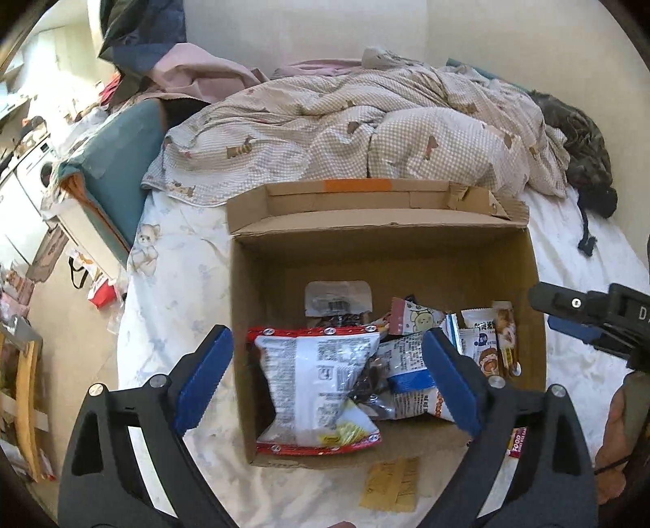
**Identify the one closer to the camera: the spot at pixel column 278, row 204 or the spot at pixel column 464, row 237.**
The spot at pixel column 464, row 237.

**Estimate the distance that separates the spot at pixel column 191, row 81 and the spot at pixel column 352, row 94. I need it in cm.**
Around 56.9 centimeters.

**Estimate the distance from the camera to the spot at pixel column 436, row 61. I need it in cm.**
Around 109.1 centimeters.

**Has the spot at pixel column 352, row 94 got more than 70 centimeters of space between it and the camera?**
No.

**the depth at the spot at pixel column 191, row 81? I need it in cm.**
Around 58.5 centimeters.

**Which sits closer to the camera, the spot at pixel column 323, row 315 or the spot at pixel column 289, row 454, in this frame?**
The spot at pixel column 289, row 454.

